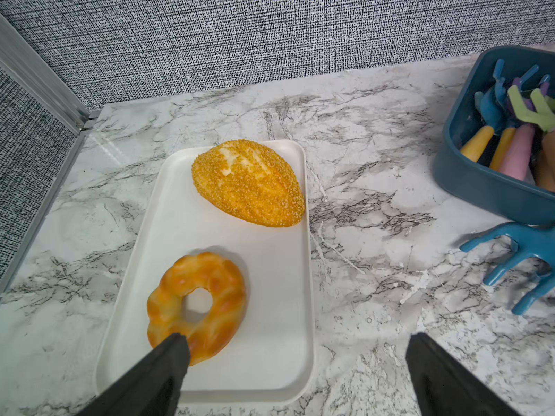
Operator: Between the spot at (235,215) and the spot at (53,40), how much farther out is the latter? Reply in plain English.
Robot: 13.3 centimeters farther.
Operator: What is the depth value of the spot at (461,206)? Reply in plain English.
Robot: It's about 27.3 centimeters away.
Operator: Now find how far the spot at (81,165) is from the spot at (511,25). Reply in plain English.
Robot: They're about 78.6 centimeters apart.
